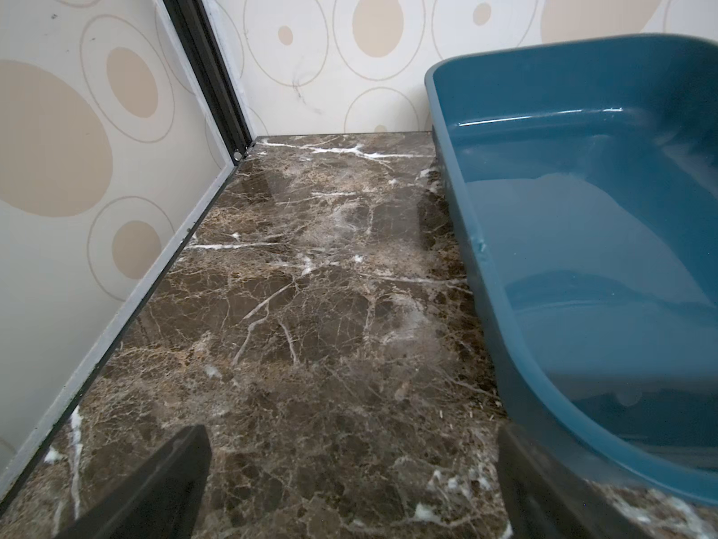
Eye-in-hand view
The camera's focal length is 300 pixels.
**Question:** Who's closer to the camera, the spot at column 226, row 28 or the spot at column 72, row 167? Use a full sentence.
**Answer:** Out of the spot at column 226, row 28 and the spot at column 72, row 167, closest to the camera is the spot at column 72, row 167.

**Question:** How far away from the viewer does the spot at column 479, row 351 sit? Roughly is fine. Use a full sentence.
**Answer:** The camera is separated from the spot at column 479, row 351 by 19 cm.

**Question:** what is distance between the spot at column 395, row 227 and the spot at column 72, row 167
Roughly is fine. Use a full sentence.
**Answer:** Measured point to point, the spot at column 395, row 227 and the spot at column 72, row 167 are 28 cm apart.

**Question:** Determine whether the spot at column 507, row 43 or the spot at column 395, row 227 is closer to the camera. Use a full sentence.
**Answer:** Looking at the spot at column 507, row 43 and the spot at column 395, row 227, what sits nearer the lens is the spot at column 395, row 227.

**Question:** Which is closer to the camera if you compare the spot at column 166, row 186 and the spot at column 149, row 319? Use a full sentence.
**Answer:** In the comparison between the spot at column 166, row 186 and the spot at column 149, row 319, the closer to the camera is the spot at column 149, row 319.

